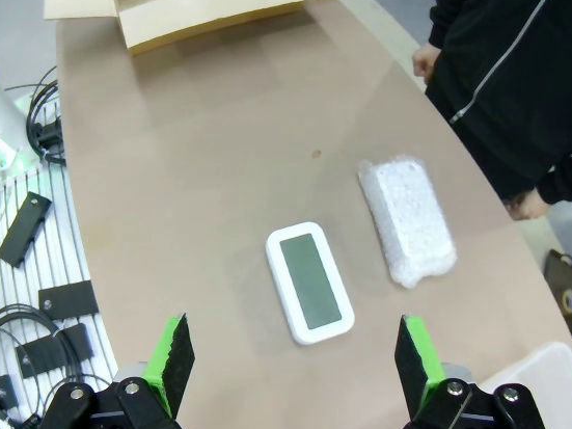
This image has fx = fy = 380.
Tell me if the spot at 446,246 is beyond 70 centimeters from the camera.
no

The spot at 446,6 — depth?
It's about 63.6 centimeters away.

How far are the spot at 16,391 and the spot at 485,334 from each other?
~75.5 centimeters

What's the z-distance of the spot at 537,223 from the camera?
Roughly 155.4 centimeters.

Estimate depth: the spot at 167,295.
44.8 centimeters, roughly.

